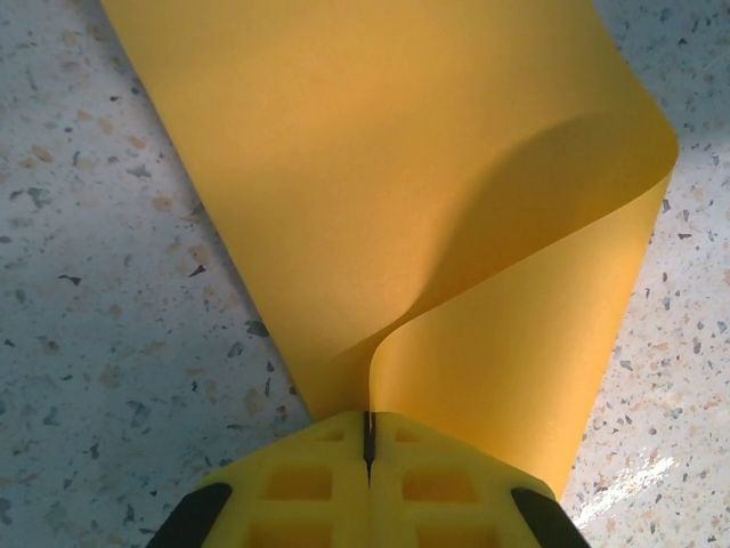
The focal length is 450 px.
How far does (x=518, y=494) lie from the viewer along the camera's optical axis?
61 mm

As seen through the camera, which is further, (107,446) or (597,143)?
(597,143)

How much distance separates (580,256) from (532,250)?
12 millimetres

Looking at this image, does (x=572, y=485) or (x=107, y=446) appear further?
(x=572, y=485)

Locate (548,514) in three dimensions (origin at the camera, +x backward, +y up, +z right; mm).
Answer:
(-57, -31, 24)

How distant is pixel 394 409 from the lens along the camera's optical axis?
9.5cm

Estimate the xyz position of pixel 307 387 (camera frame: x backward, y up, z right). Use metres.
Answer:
(-0.091, -0.023, -0.012)

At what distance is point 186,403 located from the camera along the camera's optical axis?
0.281 ft

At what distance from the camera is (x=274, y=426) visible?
9.0 cm

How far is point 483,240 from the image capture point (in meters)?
0.10

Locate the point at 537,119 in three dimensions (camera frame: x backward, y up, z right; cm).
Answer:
(-10.0, 3.5, 3.9)

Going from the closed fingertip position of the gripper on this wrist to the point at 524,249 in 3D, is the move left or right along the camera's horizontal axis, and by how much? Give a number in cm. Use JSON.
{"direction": "right", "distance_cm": 3.5}

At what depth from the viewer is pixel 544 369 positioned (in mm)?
101

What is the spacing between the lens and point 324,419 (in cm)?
9.2

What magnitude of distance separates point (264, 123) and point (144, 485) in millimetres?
73

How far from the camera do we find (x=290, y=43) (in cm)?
8.4

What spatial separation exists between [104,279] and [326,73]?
5.7cm

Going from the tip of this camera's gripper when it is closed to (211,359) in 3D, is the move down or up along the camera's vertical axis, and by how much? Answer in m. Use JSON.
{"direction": "up", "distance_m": 0.018}

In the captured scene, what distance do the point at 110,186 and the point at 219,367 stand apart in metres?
0.04

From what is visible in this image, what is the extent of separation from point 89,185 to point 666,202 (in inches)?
5.15

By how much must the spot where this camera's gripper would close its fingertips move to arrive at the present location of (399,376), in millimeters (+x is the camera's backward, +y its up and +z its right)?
(-1, 12, 6)

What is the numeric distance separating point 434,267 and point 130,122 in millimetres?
65

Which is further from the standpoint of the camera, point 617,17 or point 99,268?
point 617,17

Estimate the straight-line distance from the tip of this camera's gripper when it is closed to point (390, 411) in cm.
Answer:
0.7

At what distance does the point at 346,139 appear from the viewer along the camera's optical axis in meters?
0.09
